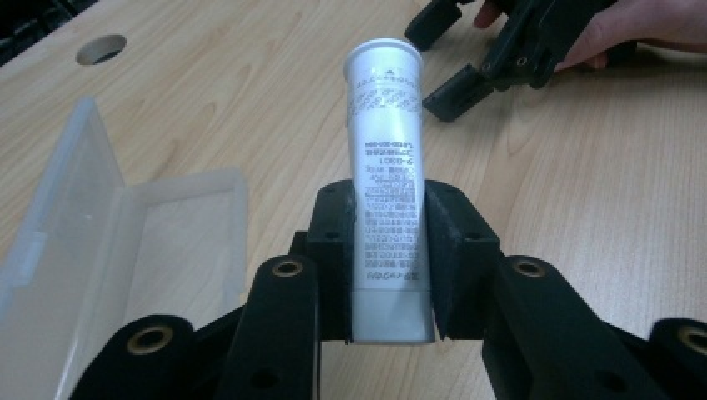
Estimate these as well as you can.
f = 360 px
i wonder if the small white tube is wider than 3.3 centimetres
Write 1 for yes and 0 for no. 0
Where along the depth axis is the small white tube, counting from the camera? ~8.4 centimetres
